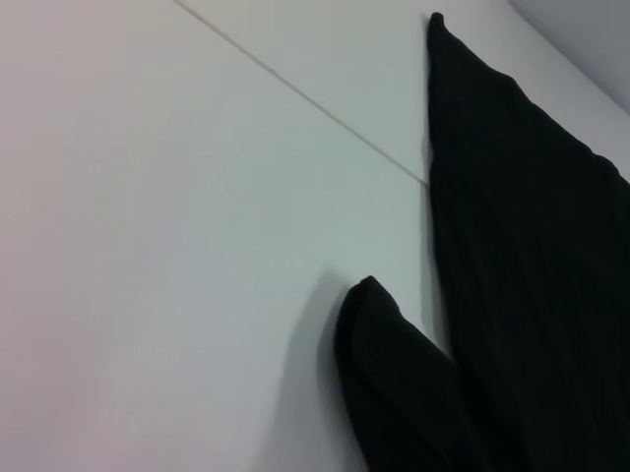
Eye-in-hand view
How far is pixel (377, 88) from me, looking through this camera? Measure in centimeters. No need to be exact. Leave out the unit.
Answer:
42
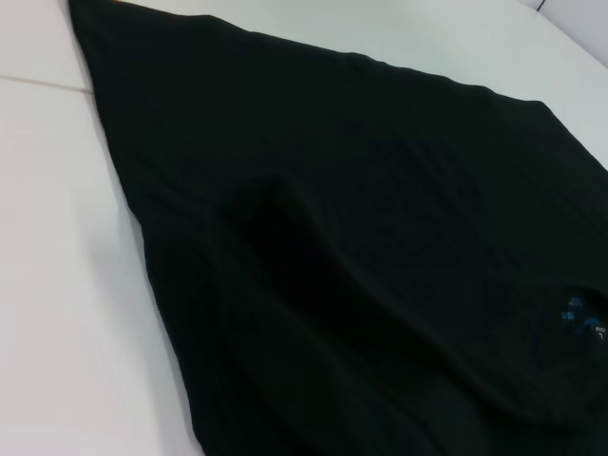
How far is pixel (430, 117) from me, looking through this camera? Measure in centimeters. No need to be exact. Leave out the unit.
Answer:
49
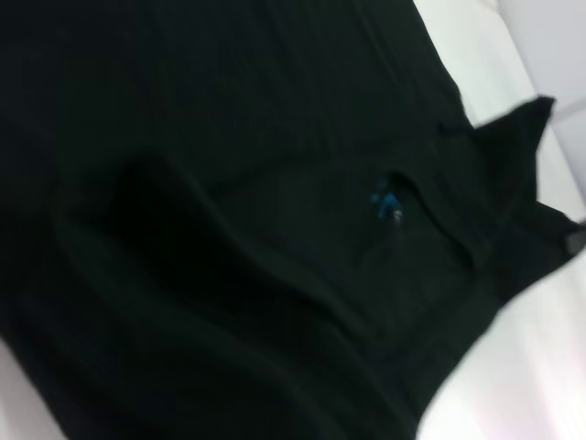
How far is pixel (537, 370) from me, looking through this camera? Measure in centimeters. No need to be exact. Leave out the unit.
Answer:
48
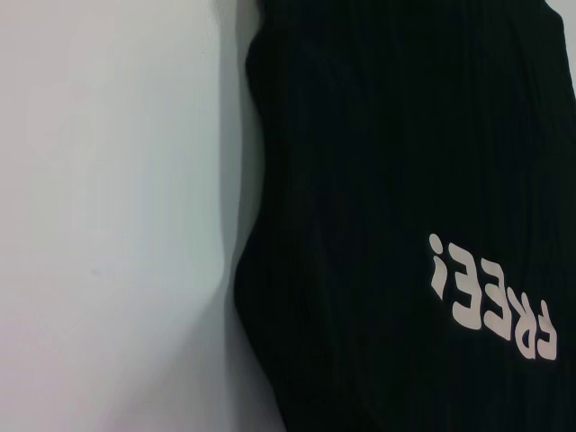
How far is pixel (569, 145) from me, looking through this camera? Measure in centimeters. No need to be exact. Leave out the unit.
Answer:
58
